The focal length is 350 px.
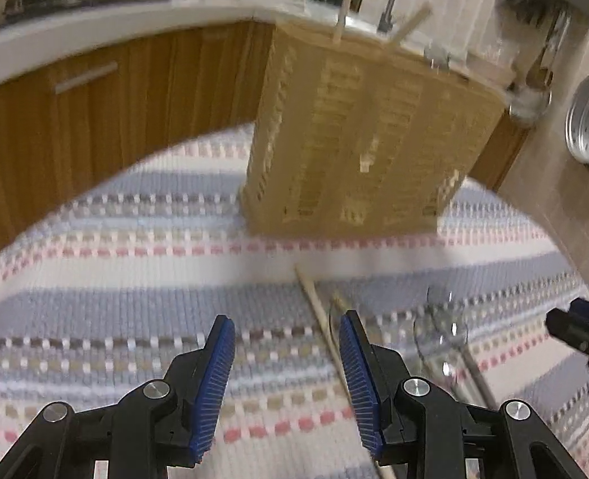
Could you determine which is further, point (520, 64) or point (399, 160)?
point (520, 64)

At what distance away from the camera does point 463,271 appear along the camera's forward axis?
0.29 metres

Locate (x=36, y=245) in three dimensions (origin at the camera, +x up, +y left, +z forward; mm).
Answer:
(-4, 192, 205)

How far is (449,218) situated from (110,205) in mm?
333

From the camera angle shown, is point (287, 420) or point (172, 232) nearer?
point (287, 420)

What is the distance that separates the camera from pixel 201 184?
0.29 metres

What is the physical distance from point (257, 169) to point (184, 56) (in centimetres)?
61.8

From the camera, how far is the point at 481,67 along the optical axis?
1110 millimetres

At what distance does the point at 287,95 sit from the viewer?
7.34 inches

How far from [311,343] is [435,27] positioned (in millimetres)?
1837

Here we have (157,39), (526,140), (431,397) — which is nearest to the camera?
(431,397)

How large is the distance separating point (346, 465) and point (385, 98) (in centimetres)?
21.0

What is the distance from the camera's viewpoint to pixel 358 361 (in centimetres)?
9.1

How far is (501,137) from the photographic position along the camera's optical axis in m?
1.07

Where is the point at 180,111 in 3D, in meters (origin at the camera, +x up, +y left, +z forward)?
(0.326, 0.289, 0.803)

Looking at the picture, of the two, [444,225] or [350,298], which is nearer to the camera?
[350,298]

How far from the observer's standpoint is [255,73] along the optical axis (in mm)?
1145

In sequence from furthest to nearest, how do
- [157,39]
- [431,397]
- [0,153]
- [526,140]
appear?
[526,140], [157,39], [0,153], [431,397]

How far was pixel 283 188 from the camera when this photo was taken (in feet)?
0.77

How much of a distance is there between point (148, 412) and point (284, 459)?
113mm

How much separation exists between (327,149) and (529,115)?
118.1cm

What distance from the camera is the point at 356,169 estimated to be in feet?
0.77

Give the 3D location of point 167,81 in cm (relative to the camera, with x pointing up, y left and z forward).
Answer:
(35.1, 28.1, 67.4)
